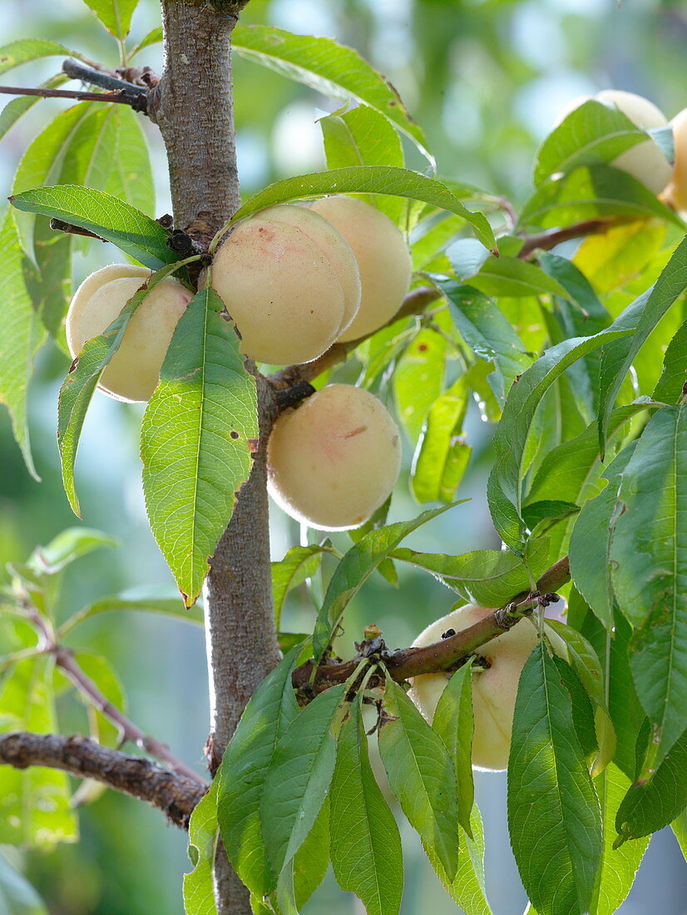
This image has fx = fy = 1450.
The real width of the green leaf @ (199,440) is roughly 1.6 in.
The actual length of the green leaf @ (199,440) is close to 4.4 in.
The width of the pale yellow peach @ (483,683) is 2.4 in.
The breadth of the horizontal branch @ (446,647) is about 0.4 in.
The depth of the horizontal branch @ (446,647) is 22.0 in.
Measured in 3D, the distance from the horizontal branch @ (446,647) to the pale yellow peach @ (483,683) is 0.9 in.
